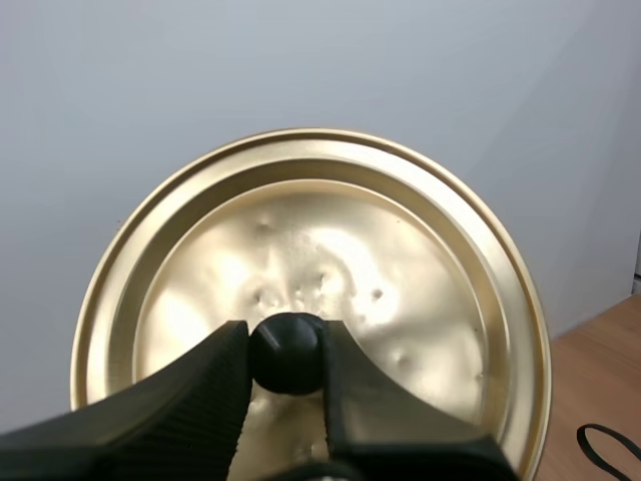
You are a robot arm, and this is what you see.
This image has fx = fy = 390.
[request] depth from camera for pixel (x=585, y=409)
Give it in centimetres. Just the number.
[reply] 57.2
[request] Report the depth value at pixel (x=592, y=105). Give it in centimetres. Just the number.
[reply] 51.5
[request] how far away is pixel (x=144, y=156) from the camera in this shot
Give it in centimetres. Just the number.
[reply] 33.2
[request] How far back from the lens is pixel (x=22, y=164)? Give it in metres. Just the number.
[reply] 0.300
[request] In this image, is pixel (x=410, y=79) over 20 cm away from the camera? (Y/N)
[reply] Y
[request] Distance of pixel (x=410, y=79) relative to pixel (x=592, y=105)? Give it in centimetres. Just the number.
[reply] 29.3
